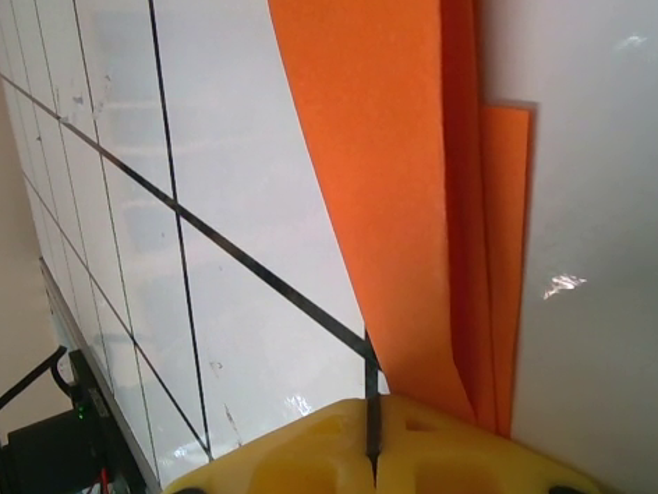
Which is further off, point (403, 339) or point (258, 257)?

point (258, 257)

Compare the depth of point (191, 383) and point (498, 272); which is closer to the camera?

point (498, 272)

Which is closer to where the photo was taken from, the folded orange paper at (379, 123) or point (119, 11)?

the folded orange paper at (379, 123)

